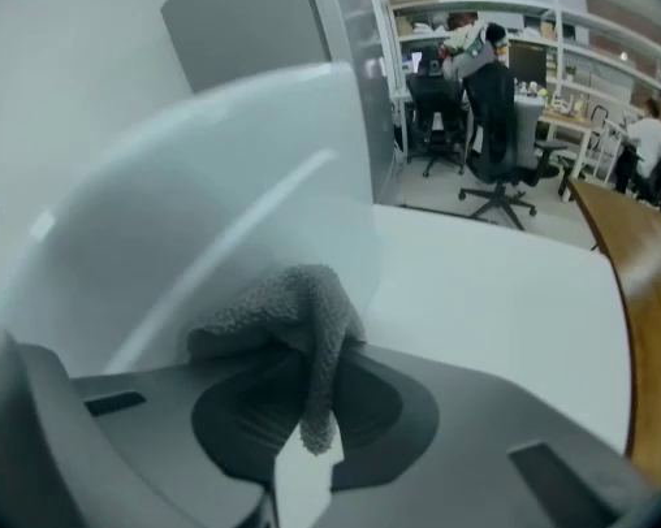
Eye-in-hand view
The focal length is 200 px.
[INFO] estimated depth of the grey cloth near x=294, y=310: 9.9 cm
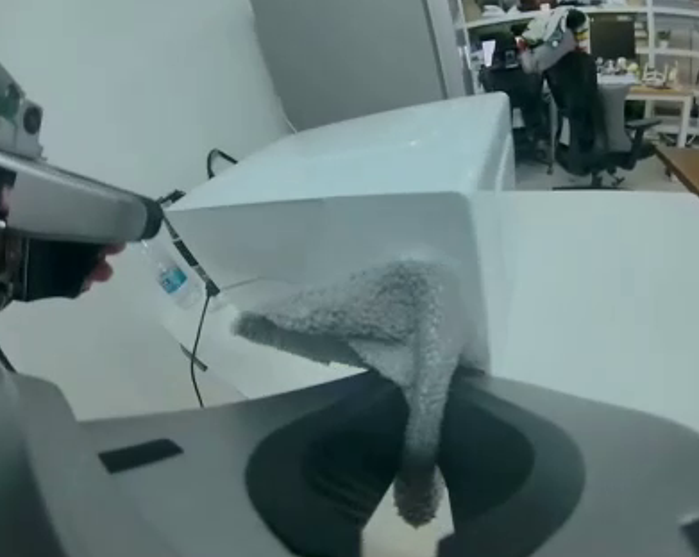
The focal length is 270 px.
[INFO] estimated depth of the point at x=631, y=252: 27.1 cm
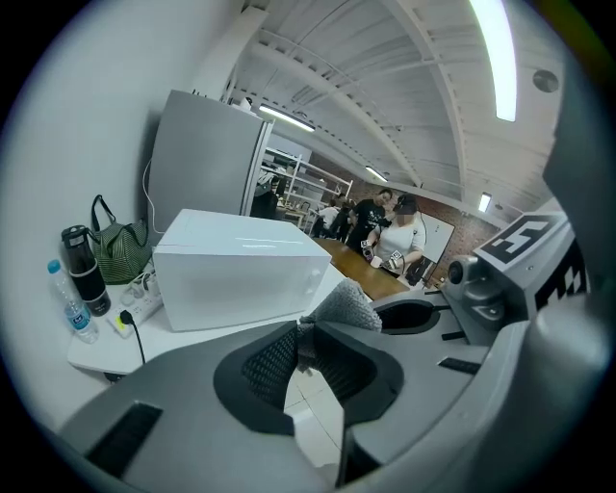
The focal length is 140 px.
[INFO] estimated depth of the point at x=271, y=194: 166.1 cm
